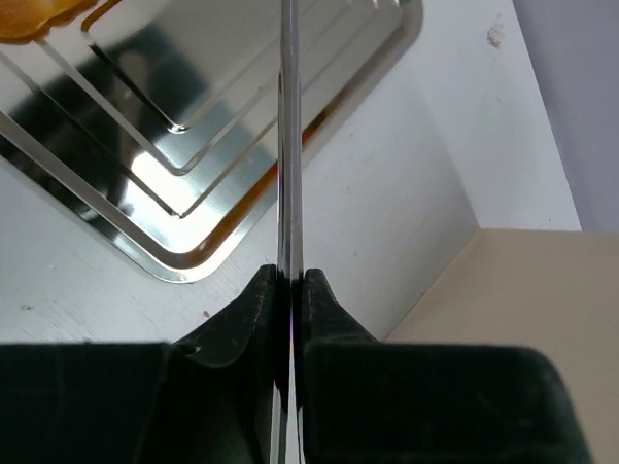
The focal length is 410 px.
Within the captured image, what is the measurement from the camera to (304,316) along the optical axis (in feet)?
0.312

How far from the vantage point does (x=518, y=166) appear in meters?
0.522

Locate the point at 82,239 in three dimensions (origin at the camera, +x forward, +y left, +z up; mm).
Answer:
(267, 151, -5)

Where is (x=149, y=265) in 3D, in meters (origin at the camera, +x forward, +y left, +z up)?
(0.290, 0.115, -0.024)

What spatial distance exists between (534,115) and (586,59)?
82 millimetres

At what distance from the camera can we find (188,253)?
0.302 meters

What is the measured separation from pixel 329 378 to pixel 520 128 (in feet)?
1.850

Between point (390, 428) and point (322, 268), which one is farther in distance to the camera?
point (322, 268)

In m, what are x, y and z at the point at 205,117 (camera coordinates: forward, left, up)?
(0.298, 0.077, 0.085)

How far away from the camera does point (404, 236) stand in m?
0.428

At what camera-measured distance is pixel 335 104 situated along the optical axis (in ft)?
1.161

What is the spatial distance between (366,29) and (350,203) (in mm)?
157

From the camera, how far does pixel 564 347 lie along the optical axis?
317mm

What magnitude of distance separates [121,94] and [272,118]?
113 millimetres

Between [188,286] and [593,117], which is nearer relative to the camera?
[188,286]

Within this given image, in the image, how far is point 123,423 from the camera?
35 millimetres

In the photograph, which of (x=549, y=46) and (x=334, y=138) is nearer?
(x=334, y=138)

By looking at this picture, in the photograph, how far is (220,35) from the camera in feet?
0.972

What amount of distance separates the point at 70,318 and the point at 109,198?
85 mm

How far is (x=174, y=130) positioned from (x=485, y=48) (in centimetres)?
36.6

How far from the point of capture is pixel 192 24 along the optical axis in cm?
28.4

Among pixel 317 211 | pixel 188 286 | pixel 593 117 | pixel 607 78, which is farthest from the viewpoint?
pixel 593 117

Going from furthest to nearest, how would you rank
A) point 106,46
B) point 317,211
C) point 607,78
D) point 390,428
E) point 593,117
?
point 593,117
point 607,78
point 317,211
point 106,46
point 390,428
